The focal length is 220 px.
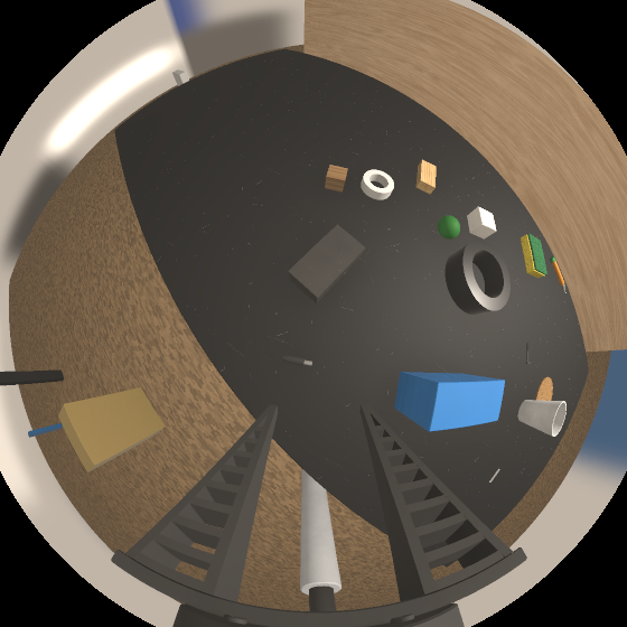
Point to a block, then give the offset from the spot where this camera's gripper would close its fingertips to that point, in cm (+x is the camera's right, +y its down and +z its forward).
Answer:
(426, 177), offset (19.8, -29.9, 18.1)

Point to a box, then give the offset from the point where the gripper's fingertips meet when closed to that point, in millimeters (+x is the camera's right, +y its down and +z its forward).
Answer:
[326, 263], offset (12, -115, 135)

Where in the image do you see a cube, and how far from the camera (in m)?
[336,178], 0.282 m

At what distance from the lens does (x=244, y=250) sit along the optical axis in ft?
0.958

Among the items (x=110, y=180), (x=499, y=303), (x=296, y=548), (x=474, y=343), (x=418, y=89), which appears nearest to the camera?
(x=499, y=303)

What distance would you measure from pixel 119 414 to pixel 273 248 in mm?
1274

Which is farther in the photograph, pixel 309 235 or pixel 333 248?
pixel 309 235

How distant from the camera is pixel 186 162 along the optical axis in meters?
0.314

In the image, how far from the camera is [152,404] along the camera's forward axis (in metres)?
1.068

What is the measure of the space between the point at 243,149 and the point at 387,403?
499mm

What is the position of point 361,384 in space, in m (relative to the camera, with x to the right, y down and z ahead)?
(0.063, 0.094, 0.274)

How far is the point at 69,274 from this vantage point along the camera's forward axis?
1.148 meters

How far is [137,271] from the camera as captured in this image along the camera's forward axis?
1177 mm

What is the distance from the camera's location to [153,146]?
324 millimetres

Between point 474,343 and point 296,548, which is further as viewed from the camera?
point 296,548

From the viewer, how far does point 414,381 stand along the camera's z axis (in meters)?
0.230

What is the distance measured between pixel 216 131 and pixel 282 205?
0.948 ft

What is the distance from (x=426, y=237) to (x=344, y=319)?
0.634 feet

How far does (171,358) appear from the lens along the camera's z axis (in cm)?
111.6

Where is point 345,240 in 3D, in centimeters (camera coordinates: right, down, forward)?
(4.0, -9.1, 26.0)

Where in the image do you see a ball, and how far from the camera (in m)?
(448, 227), 0.276 m
